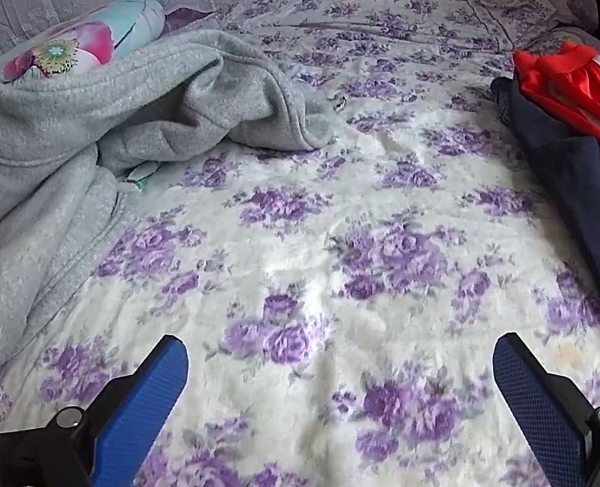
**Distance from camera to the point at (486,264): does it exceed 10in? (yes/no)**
No

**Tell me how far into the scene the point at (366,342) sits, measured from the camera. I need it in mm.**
Around 172mm.

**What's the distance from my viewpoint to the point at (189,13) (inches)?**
It's about 31.1in away.

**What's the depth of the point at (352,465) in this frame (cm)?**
12.8cm, roughly.

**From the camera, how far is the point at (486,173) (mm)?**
I'd estimate 270mm.

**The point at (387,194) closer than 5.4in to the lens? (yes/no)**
No

